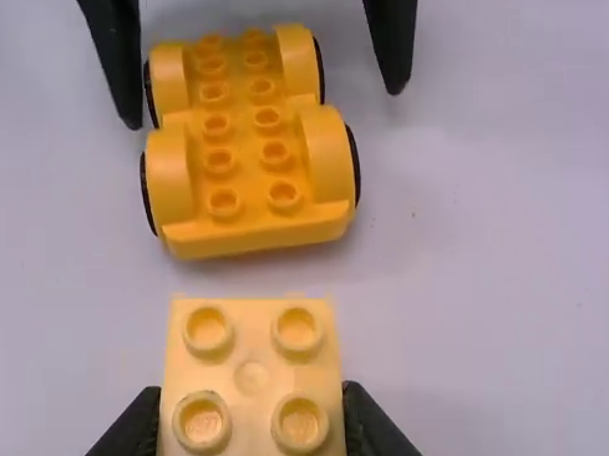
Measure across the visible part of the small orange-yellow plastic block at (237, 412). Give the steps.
True span ≈ 3.1 cm
Endpoints: (160, 412), (341, 412)
Span in pixels = 341 − 160 = 181 px
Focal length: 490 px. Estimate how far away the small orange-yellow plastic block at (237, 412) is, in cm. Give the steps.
Depth = focal length × true span ÷ span in pixels = 490 × 3.1 ÷ 181 = 8.4 cm
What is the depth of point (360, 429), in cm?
7.3
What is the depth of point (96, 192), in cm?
17.2
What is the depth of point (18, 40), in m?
0.246
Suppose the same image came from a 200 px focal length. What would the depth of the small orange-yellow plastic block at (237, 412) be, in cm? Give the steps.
Depth = focal length × true span ÷ span in pixels = 200 × 3.1 ÷ 181 = 3.4 cm
